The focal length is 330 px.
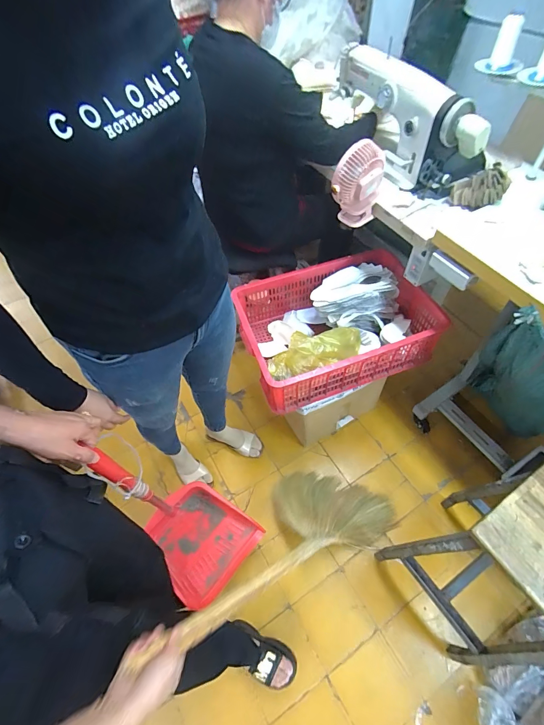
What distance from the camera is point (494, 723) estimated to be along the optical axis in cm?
74.3

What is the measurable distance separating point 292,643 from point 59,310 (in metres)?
1.10

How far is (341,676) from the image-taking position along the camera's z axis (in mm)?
912

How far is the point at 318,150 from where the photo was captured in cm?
98.5

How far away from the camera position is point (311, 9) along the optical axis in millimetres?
1693

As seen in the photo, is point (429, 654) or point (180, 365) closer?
point (180, 365)

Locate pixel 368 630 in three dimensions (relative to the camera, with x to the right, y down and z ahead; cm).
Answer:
(29.9, 82.8, 96.2)

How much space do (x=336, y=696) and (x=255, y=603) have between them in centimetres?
32.7

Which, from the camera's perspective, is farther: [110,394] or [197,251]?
[110,394]

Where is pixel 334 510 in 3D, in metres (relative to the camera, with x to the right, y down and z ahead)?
(0.232, 0.545, 1.177)

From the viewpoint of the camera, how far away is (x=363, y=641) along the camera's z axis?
94.9 cm

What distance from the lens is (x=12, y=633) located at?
32.1 centimetres

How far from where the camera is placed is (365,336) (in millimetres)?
1130

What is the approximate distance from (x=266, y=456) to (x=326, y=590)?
50.5cm

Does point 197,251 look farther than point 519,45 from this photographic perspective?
No

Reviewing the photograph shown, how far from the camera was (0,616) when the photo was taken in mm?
317

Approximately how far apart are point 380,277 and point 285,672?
4.015 ft

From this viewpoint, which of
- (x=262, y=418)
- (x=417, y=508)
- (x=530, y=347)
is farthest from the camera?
(x=262, y=418)

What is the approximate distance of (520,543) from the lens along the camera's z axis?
58.1 centimetres

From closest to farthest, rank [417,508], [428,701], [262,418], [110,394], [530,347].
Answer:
[110,394]
[530,347]
[428,701]
[417,508]
[262,418]

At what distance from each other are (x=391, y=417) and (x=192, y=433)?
2.771ft

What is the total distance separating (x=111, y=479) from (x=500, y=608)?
1244 mm

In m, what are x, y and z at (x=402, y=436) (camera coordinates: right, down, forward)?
(0.543, 0.310, 1.334)
